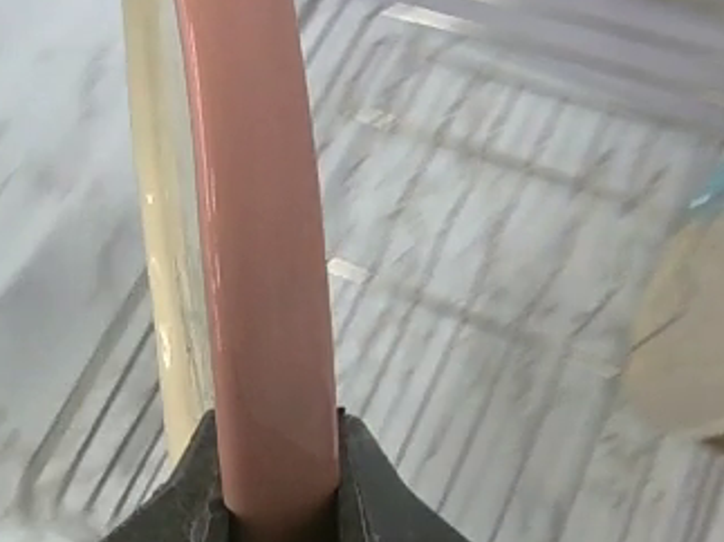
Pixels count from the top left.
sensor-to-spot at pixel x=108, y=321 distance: 55.4 cm
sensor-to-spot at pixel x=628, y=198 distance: 56.5 cm
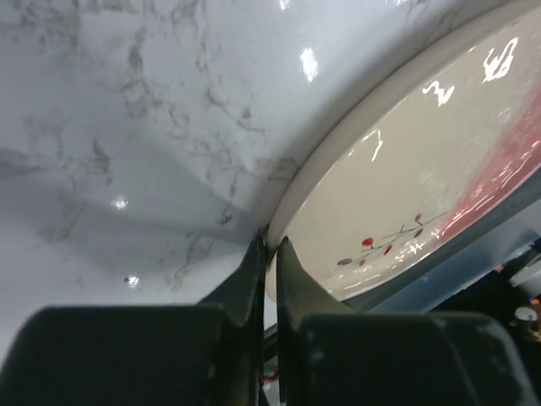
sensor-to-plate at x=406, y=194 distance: 17.5 cm
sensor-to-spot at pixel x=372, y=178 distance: 14.6 cm
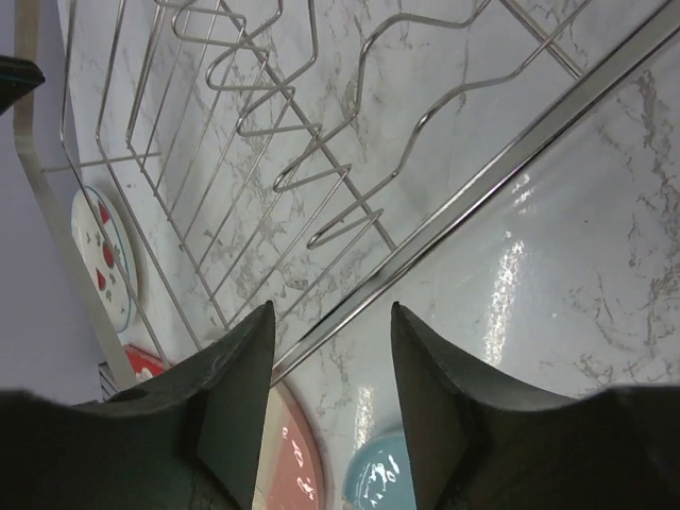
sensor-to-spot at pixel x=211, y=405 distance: 7.3 cm
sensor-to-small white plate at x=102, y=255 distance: 59.6 cm
